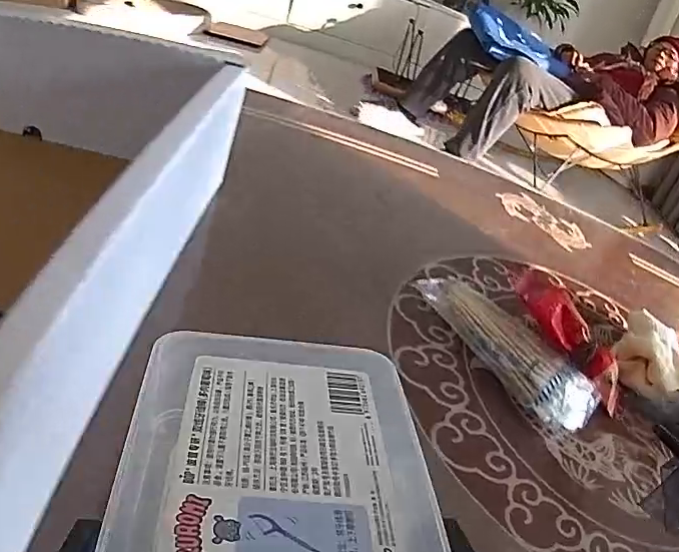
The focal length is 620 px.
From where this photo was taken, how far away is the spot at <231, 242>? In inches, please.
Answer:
16.3 in.
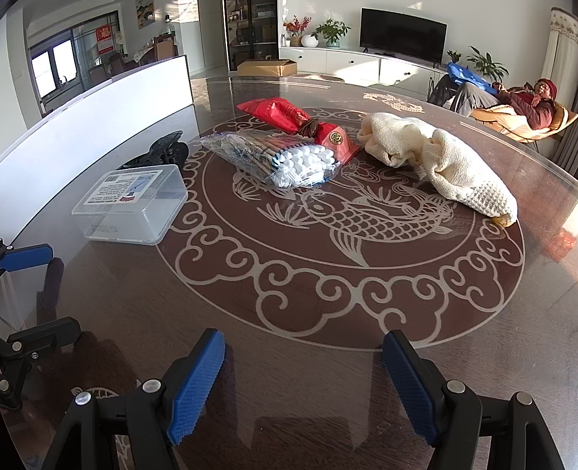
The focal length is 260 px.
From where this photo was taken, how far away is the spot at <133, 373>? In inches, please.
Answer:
4.1 in.
